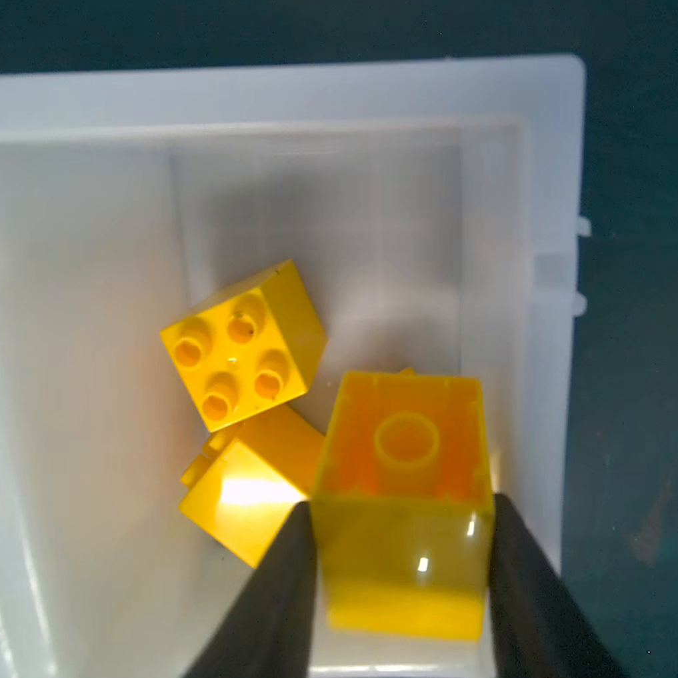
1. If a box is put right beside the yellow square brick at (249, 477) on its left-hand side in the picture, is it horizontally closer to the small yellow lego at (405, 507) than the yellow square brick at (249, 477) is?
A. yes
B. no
B
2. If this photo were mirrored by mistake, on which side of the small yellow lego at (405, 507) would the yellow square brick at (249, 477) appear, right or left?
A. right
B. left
A
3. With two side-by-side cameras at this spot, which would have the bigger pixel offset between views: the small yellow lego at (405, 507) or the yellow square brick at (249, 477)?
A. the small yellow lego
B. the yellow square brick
A
